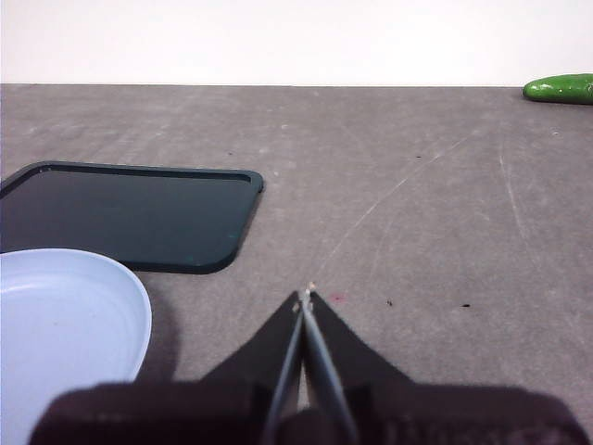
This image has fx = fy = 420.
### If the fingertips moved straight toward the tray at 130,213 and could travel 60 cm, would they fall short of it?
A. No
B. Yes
A

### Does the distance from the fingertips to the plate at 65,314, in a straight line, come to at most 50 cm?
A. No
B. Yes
B

